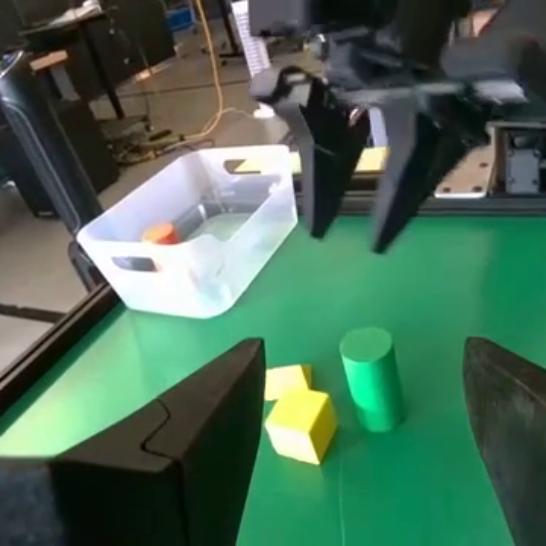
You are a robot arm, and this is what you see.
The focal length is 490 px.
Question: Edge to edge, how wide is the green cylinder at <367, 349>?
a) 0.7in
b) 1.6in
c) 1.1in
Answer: c

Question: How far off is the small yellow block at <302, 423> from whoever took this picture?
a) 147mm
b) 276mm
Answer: b

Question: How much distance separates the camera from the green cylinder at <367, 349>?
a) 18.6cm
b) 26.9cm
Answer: b

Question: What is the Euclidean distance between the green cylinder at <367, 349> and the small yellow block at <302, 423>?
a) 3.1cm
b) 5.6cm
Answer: b

